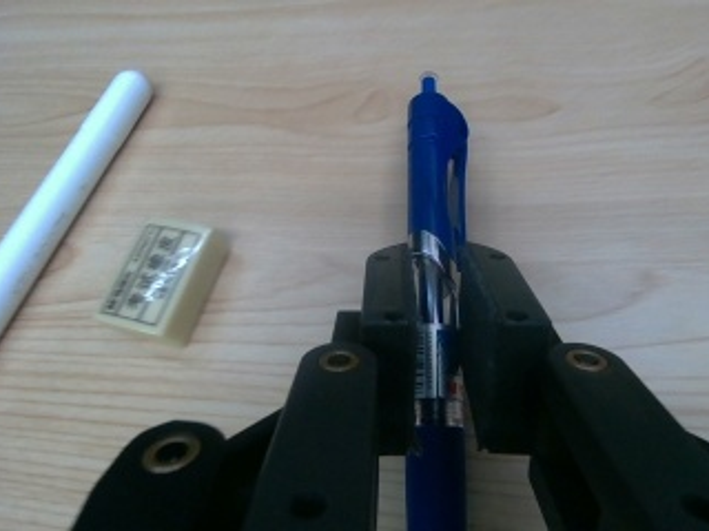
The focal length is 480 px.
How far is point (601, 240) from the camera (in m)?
0.13
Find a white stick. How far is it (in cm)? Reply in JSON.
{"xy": [27, 237], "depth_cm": 14.2}
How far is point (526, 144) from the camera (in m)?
0.14
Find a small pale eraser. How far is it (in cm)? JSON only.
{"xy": [160, 277], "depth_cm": 12.6}
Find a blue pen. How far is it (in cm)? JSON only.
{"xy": [435, 142], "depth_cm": 10.8}
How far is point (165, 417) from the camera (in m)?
0.12
